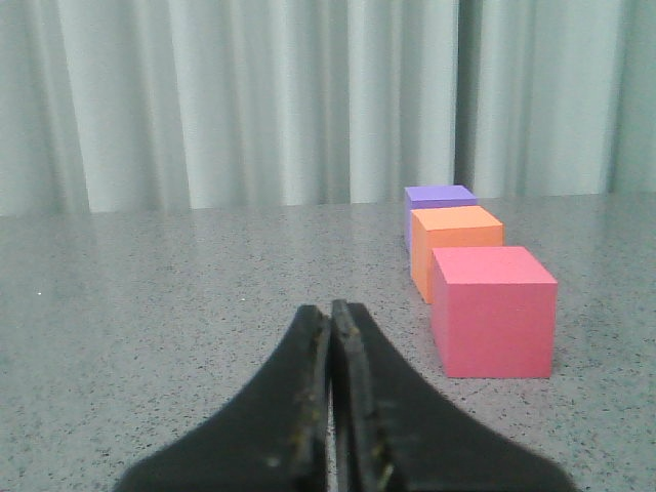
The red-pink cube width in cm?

7.5

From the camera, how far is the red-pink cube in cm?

28.6

